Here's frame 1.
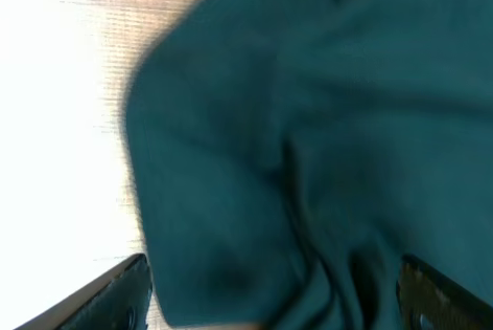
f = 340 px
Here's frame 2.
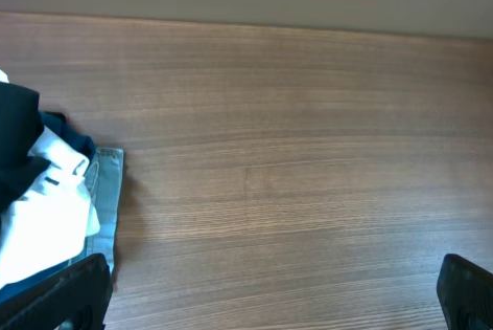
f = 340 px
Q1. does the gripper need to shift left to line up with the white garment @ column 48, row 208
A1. Yes

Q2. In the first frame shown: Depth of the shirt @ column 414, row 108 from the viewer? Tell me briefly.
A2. 7.2 in or so.

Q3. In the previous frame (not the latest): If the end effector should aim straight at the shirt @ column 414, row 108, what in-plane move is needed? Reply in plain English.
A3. 2.9 in to the right and 0.5 in up to line up with the shirt @ column 414, row 108.

